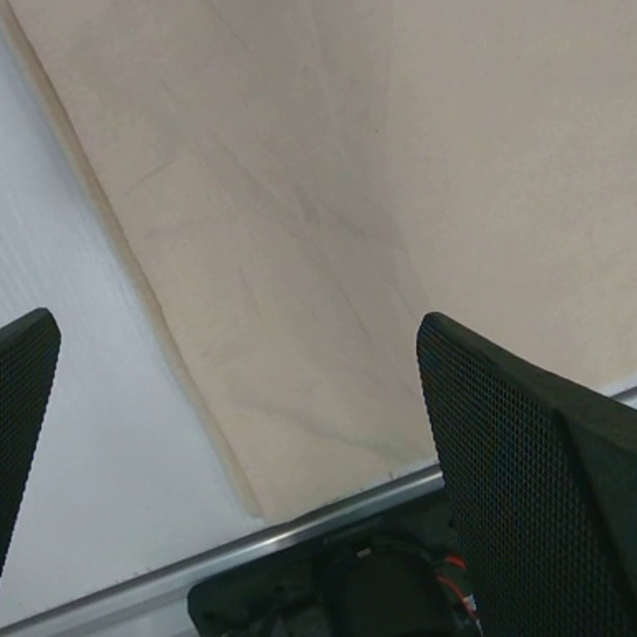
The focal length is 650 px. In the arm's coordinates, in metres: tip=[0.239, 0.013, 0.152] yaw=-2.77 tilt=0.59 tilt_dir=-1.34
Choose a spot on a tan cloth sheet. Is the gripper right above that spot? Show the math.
Tan cloth sheet: at (375, 85)
Going straight down, the gripper lands at: (209, 202)
Offset right in the picture ≈ 0.072 m
Offset up in the picture ≈ 0.049 m
Picture right, in the arm's axes = (cos(yaw), sin(yaw)) = (cos(-2.77), sin(-2.77)) = (-0.932, -0.363)
Picture up, in the arm's axes = (-sin(yaw), cos(yaw)) = (0.363, -0.932)
Move = offset right × picture right + offset up × picture up = 0.072 × (-0.932, -0.363) + 0.049 × (0.363, -0.932) = (-0.049, -0.072) m
Target = tip + move = (0.239, 0.013) + (-0.049, -0.072) = (0.190, -0.059) m
Length of the move = √((-0.049)² + (-0.072)²) = 0.087 m
Lined up (within 0.02 m)? 0.087 ≥ 0.02, so no
